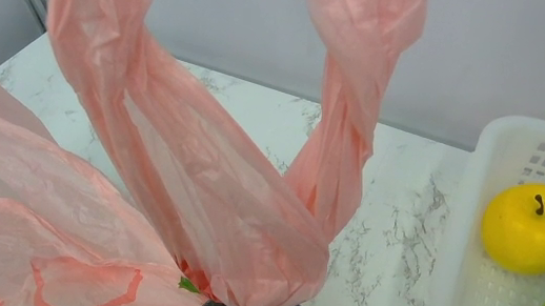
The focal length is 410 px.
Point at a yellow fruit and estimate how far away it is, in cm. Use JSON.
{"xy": [535, 226], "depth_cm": 33.6}
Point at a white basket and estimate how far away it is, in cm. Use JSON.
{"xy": [481, 302], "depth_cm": 37.1}
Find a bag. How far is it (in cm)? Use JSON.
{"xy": [3, 218], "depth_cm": 19.5}
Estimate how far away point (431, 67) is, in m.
0.45
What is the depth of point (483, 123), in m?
0.47
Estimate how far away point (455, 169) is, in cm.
46.4
